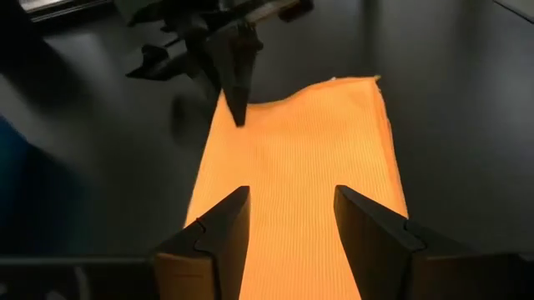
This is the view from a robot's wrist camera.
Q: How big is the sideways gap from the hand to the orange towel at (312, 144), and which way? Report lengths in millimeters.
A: 26 millimeters to the right
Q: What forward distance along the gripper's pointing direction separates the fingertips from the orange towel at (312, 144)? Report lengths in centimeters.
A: 12.3 centimeters
